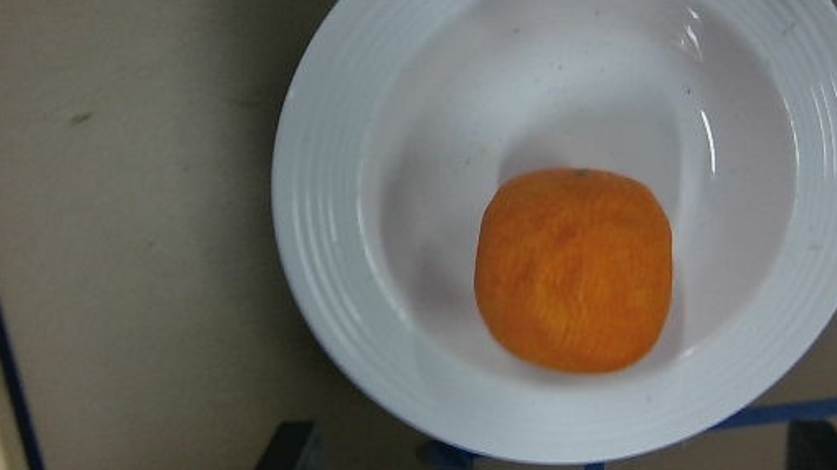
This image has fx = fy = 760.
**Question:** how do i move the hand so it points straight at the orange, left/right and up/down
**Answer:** 1.8 centimeters right / 2.0 centimeters up

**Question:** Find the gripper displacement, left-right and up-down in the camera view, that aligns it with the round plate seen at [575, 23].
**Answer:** 2.2 centimeters right / 9.9 centimeters up

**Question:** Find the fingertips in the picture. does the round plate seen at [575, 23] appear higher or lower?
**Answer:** higher

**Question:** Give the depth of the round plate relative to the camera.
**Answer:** 29.8 centimeters

